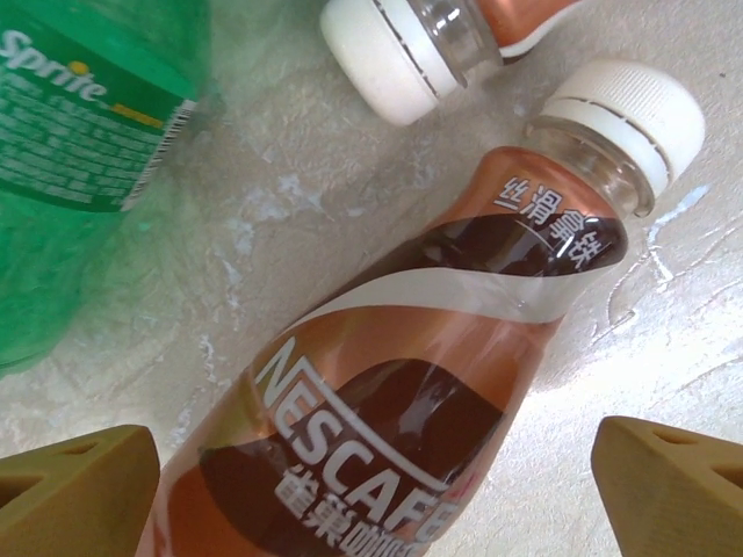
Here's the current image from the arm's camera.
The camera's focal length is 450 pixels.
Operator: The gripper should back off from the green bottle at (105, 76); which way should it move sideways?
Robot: Right
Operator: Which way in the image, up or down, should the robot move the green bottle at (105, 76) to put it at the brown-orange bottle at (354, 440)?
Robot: Down
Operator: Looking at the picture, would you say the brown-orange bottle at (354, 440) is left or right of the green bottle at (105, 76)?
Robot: Right
